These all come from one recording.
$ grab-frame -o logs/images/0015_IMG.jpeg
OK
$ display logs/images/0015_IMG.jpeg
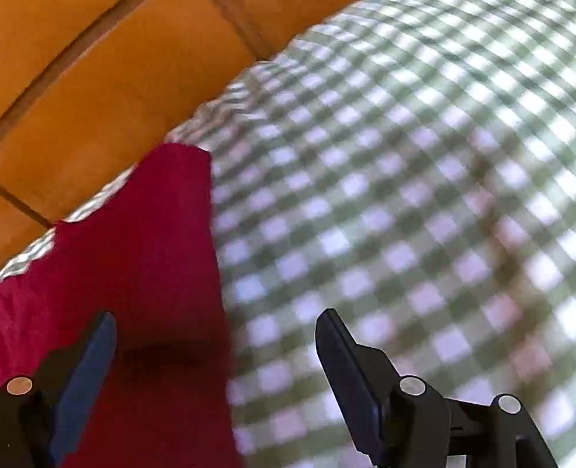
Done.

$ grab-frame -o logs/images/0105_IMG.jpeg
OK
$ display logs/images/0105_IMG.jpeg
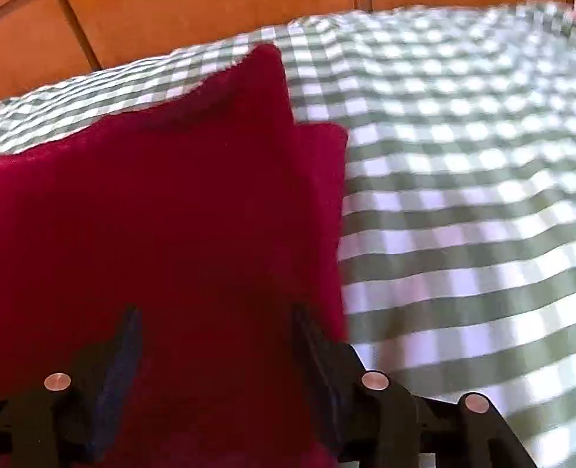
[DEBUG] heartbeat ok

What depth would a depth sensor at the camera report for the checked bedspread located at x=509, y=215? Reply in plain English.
Seen from the camera, the checked bedspread located at x=509, y=215 lies at a depth of 7.5 inches.

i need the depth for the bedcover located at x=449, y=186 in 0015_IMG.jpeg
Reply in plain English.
Measured from the camera, the bedcover located at x=449, y=186 in 0015_IMG.jpeg is 7.6 inches away.

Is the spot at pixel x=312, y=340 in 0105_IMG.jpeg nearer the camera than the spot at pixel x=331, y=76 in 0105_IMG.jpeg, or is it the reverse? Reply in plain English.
Depth-wise, of the spot at pixel x=312, y=340 in 0105_IMG.jpeg and the spot at pixel x=331, y=76 in 0105_IMG.jpeg, the nearer is the spot at pixel x=312, y=340 in 0105_IMG.jpeg.

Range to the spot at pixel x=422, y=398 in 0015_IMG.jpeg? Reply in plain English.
The photo places the spot at pixel x=422, y=398 in 0015_IMG.jpeg at a depth of 3.0 inches.

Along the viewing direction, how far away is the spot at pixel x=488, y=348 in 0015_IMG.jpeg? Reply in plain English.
The estimated depth of the spot at pixel x=488, y=348 in 0015_IMG.jpeg from the camera is 5.5 inches.

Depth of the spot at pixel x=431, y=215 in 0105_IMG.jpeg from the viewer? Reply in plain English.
From the look of it, the spot at pixel x=431, y=215 in 0105_IMG.jpeg is 7.7 inches from the camera.

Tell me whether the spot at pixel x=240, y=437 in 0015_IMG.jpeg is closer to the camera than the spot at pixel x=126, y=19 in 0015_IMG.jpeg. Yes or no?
yes

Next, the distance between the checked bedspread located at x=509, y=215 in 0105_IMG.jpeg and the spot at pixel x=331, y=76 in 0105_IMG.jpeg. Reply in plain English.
Going straight from the checked bedspread located at x=509, y=215 in 0105_IMG.jpeg to the spot at pixel x=331, y=76 in 0105_IMG.jpeg covers 7.0 inches.

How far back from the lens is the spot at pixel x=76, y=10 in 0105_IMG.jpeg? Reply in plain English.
The spot at pixel x=76, y=10 in 0105_IMG.jpeg has a depth from the camera of 14.2 inches.

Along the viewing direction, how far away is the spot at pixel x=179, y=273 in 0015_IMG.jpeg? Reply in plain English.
Seen from the camera, the spot at pixel x=179, y=273 in 0015_IMG.jpeg lies at a depth of 8.6 inches.

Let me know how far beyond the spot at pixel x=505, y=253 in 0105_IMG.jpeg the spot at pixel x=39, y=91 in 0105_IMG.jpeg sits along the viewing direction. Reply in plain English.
From the camera, the spot at pixel x=39, y=91 in 0105_IMG.jpeg is more distant than the spot at pixel x=505, y=253 in 0105_IMG.jpeg by 9.6 inches.

